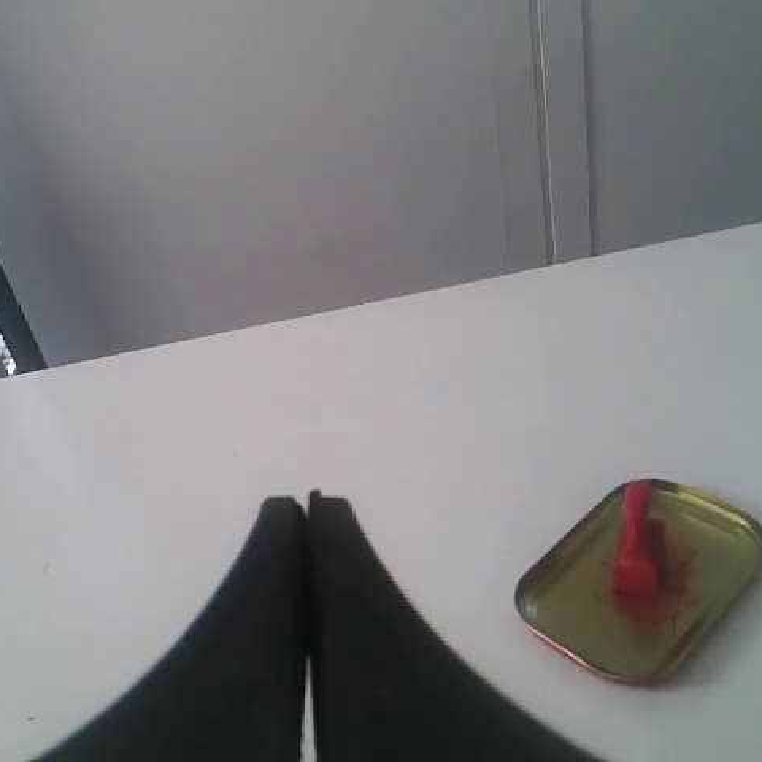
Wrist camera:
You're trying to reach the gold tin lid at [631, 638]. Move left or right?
Right.
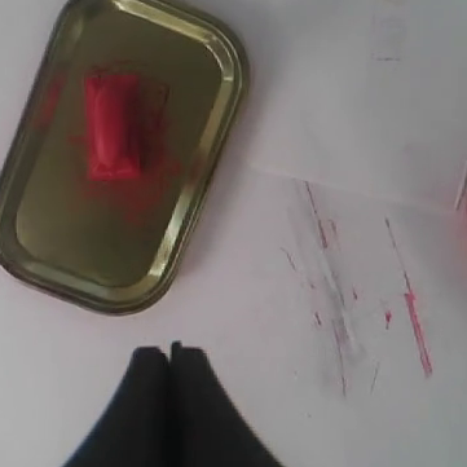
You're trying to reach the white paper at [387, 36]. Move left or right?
Right.
